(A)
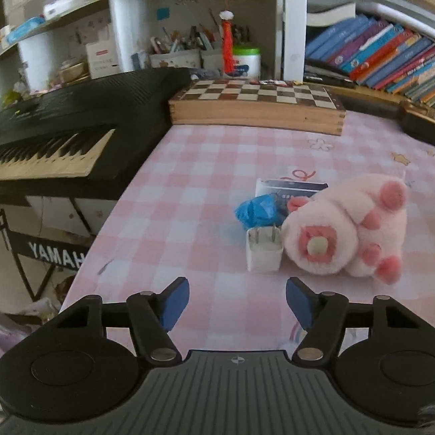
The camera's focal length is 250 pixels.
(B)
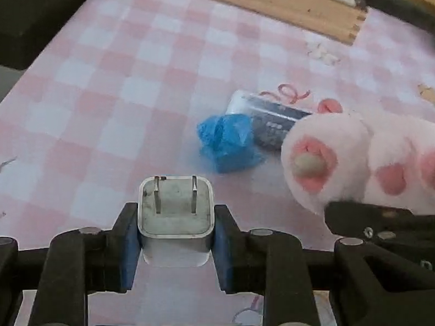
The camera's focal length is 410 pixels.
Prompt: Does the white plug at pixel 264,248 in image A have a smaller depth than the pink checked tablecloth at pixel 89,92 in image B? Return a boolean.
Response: true

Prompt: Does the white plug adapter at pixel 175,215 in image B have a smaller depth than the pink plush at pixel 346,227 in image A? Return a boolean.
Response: true

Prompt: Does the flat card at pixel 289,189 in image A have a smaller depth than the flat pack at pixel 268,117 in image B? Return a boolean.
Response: true

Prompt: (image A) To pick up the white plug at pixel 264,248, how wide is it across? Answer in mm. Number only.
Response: 28

